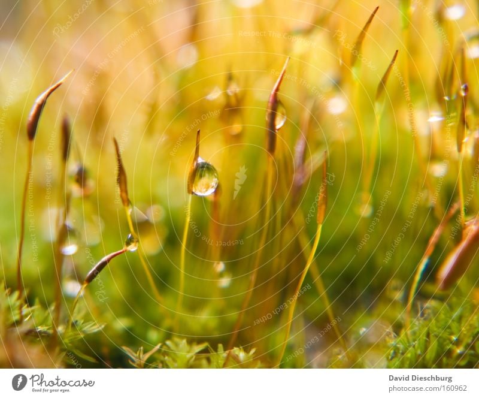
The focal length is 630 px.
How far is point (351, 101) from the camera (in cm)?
3.9
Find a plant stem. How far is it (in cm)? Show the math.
Position in the image: (257, 256)
Edge pixels: (223, 366), (272, 156)
Span in the image = √((272 − 223)² + (366 − 156)²) = 216 px
Actual span ≈ 1.3 cm
Depth = focal length × actual span ÷ span in the image = 630 × 1.3 ÷ 216 = 3.8 cm
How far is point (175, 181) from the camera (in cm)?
3.8
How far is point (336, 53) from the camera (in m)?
0.039
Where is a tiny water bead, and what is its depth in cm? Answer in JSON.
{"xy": [205, 178], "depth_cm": 3.7}
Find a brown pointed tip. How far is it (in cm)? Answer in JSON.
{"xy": [273, 109], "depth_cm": 3.7}
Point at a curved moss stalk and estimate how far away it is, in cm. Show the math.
Position in the image: (26, 187)
Edge pixels: (20, 320), (70, 71)
Span in the image = √((70 − 20)² + (320 − 71)²) = 254 px
Actual span ≈ 1.5 cm
Depth = focal length × actual span ÷ span in the image = 630 × 1.5 ÷ 254 = 3.7 cm
